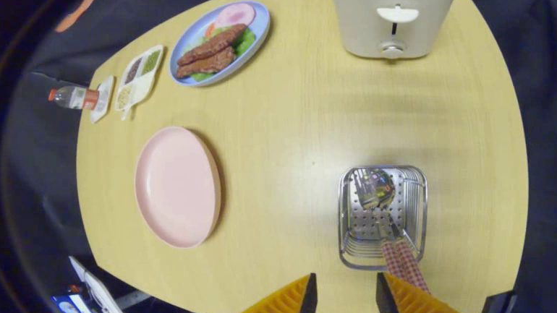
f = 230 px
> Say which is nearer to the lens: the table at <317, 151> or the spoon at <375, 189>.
the spoon
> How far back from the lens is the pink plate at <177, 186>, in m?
0.378 metres
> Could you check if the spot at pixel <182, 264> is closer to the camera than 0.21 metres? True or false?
false
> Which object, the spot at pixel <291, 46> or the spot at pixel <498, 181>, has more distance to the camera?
the spot at pixel <291, 46>
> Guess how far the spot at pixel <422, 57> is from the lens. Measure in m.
0.270 metres
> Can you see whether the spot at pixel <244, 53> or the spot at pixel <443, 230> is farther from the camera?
the spot at pixel <244, 53>
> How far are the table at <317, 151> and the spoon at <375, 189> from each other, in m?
0.096 metres
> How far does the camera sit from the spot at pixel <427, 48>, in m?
0.230 metres
